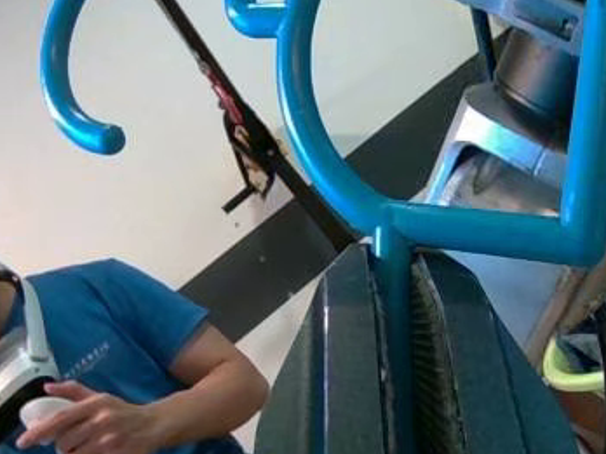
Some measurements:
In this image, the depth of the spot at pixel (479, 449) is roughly 6.8 cm.
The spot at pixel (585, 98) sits 9.7 cm from the camera.
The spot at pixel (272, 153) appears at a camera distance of 157.3 cm.
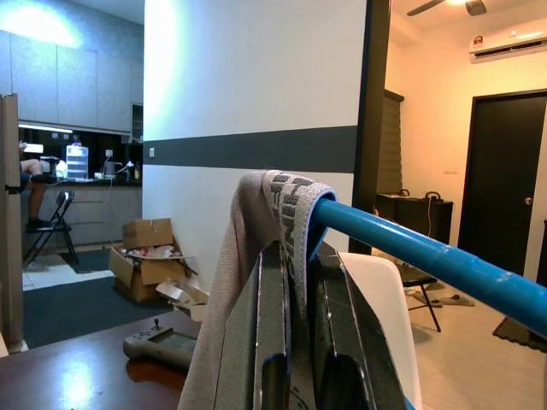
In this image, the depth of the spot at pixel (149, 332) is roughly 63.3 cm.
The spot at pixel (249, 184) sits 11.2 cm from the camera.
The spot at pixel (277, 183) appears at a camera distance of 9.8 cm.
